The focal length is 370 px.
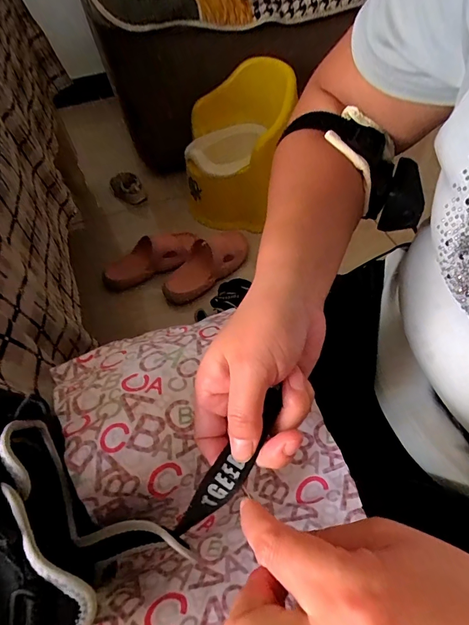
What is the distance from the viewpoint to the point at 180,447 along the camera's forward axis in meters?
0.234

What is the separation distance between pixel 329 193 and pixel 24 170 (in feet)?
1.590

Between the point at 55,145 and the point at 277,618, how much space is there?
92.5 cm

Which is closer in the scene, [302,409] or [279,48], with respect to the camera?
[302,409]

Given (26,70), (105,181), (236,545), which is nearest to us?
(236,545)

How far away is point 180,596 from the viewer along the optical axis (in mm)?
194

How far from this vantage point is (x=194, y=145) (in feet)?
3.313

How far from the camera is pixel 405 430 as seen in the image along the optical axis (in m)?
0.269

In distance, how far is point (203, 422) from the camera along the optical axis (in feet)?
0.704

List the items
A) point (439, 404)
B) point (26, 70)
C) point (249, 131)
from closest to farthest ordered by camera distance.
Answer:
point (439, 404)
point (26, 70)
point (249, 131)

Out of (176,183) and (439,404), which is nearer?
(439,404)

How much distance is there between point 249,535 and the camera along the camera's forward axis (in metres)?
0.157

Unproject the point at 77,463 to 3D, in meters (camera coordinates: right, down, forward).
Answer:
(-0.094, 0.091, 0.215)

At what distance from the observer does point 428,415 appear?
26.6cm

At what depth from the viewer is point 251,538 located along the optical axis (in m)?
0.154

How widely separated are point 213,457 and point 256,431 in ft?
0.115

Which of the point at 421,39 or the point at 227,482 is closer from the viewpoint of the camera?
the point at 227,482

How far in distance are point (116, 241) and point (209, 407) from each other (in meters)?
0.991

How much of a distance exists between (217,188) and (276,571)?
0.980 meters

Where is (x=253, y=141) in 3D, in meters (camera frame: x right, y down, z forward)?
(0.055, -0.488, 1.093)

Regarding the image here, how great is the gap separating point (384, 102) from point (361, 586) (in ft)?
1.004

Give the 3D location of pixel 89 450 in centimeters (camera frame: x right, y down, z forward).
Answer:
(-8.8, 8.4, 21.9)

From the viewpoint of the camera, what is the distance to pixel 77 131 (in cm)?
119.8
